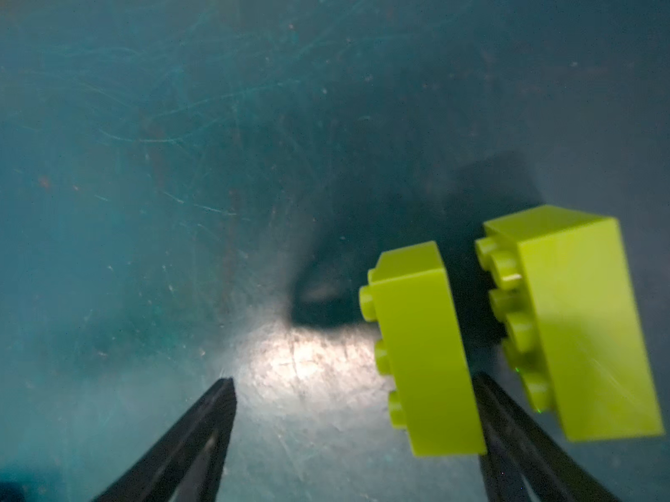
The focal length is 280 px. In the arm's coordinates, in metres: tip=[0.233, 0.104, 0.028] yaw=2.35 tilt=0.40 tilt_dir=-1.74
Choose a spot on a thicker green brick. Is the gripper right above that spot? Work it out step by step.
Thicker green brick: pixel (581, 321)
Where the gripper would land: (348, 360)
Gap right in the picture ≈ 0.060 m
Gap up in the picture ≈ 0.035 m
Picture right, in the arm's axes = (cos(yaw), sin(yaw)) = (cos(2.35), sin(2.35)) = (-0.703, 0.711)
Picture up, in the arm's axes = (-sin(yaw), cos(yaw)) = (-0.711, -0.703)
Move = gap right · picture right + gap up · picture up = 0.060 · (-0.703, 0.711) + 0.035 · (-0.711, -0.703) = (-0.067, 0.018) m
New position = tip + move = (0.233, 0.104) + (-0.067, 0.018) = (0.166, 0.122) m
Length of the move = √((-0.067)² + 0.018²) = 0.069 m
Lined up (within 0.02 m)? 0.069 ≥ 0.02, so no
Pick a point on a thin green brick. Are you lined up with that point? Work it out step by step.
Thin green brick: pixel (420, 356)
Where the gripper would land: (348, 360)
Gap right in the picture ≈ 0.025 m
Gap up in the picture ≈ 0.024 m
Picture right, in the arm's axes = (cos(yaw), sin(yaw)) = (cos(2.35), sin(2.35)) = (-0.703, 0.711)
Picture up, in the arm's axes = (-sin(yaw), cos(yaw)) = (-0.711, -0.703)
Move = gap right · picture right + gap up · picture up = 0.025 · (-0.703, 0.711) + 0.024 · (-0.711, -0.703) = (-0.035, 0.001) m
New position = tip + move = (0.233, 0.104) + (-0.035, 0.001) = (0.198, 0.105) m
Length of the move = √((-0.035)² + 0.001²) = 0.035 m
Lined up (within 0.02 m)? 0.035 ≥ 0.02, so no
